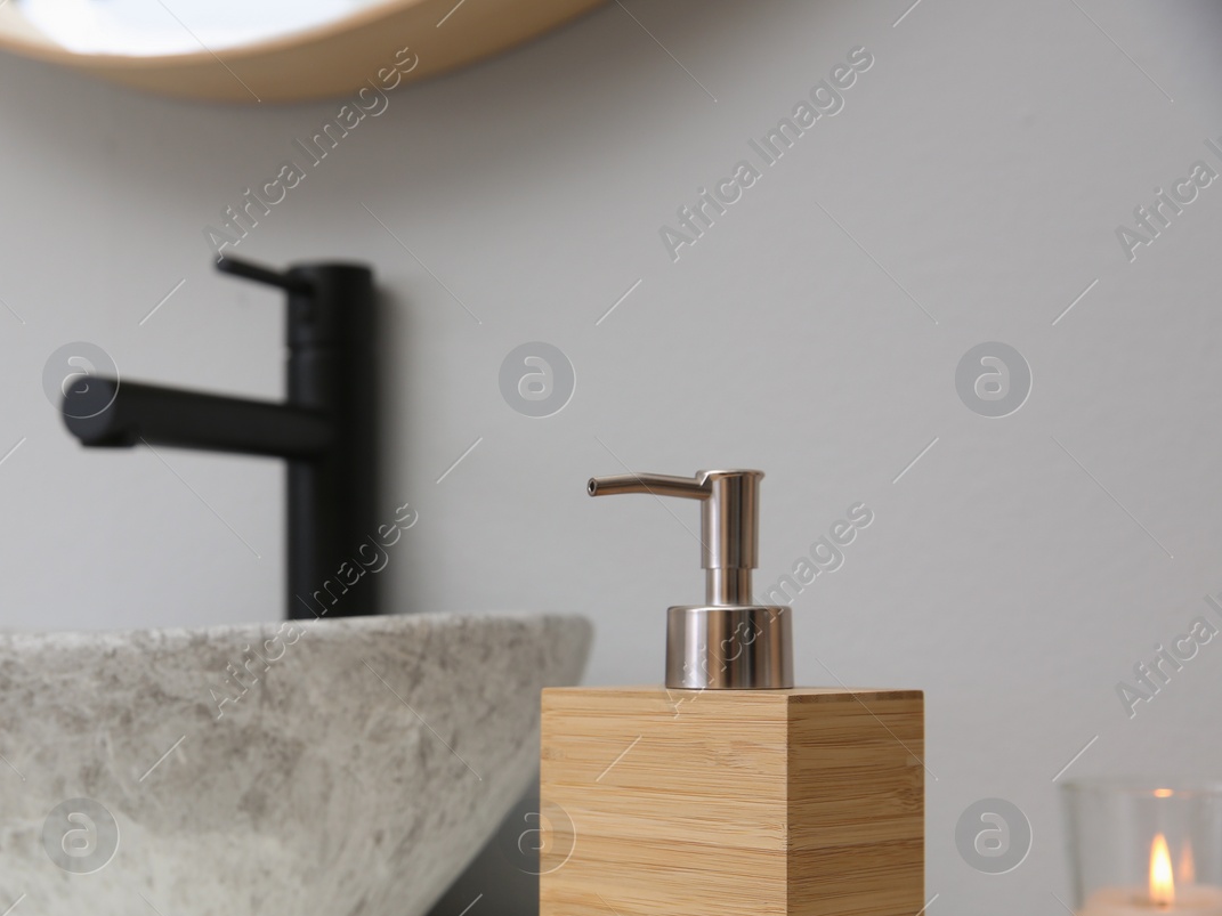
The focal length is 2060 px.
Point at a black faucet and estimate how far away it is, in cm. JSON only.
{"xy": [286, 428], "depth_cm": 84.9}
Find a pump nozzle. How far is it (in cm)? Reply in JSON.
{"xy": [729, 586], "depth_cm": 60.6}
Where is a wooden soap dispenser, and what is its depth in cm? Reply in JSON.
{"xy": [735, 880], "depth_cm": 57.0}
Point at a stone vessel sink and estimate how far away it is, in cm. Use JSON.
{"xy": [92, 788], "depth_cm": 67.5}
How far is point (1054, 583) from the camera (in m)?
0.78
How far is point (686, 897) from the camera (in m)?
0.58
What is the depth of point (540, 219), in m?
0.90
